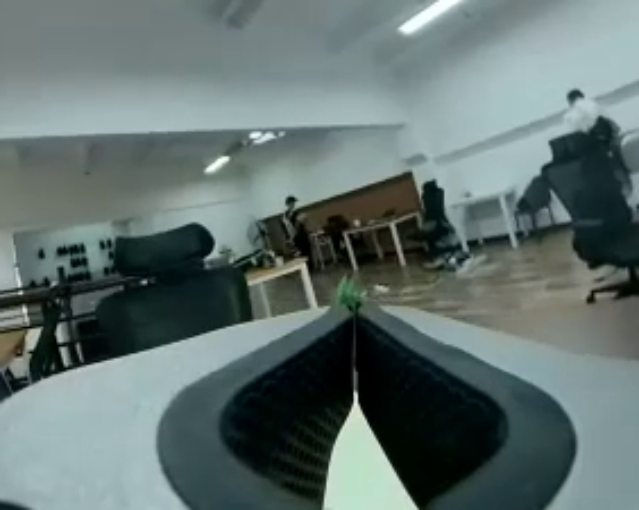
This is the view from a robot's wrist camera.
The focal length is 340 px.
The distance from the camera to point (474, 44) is 3.56 m.
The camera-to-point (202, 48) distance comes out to 2.90 m.
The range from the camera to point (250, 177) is 5.39 m.
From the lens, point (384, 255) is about 5.87 m away.
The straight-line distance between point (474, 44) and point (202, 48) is 3.40 m.
